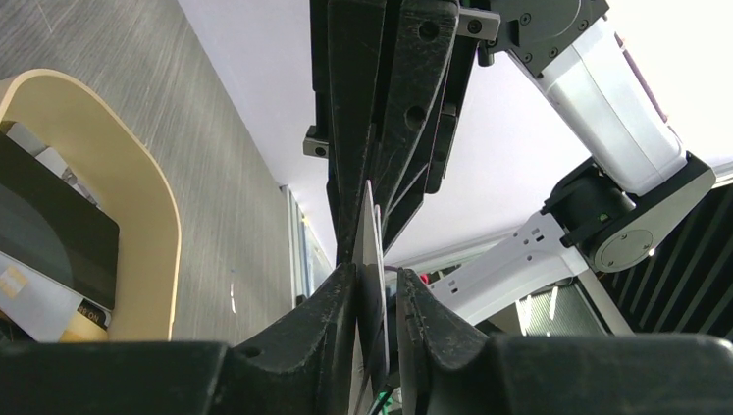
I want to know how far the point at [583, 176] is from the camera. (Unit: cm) 42.4
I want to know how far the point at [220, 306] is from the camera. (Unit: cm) 34.4
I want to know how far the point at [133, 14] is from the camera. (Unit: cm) 35.2
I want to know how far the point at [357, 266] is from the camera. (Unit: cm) 14.5
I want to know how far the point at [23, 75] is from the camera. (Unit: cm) 15.4
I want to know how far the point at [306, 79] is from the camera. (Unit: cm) 57.6
